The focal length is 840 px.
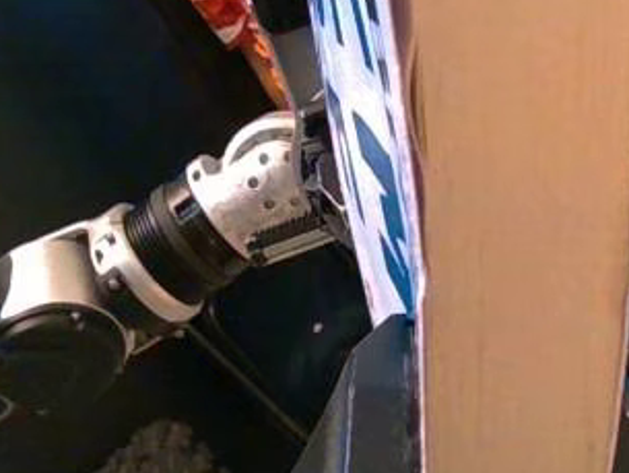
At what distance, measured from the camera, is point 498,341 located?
0.192 feet

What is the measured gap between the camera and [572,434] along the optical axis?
0.060 m

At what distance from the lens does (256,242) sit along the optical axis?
0.375 m

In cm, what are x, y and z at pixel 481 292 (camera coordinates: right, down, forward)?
(1.2, 0.4, 5.8)

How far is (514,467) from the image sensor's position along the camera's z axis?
6.0cm

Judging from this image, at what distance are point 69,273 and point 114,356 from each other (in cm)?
4.3

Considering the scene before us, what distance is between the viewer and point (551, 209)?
0.058 meters

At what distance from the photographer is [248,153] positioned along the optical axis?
37.0 centimetres

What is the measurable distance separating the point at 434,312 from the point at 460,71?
1.7cm

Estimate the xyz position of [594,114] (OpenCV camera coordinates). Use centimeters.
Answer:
(2.0, -0.9, 5.7)

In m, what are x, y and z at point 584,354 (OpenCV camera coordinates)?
(0.019, 0.008, 0.059)

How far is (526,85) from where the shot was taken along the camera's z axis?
0.057 meters

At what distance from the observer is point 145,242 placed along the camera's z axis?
0.388m

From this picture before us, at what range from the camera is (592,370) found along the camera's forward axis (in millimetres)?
59
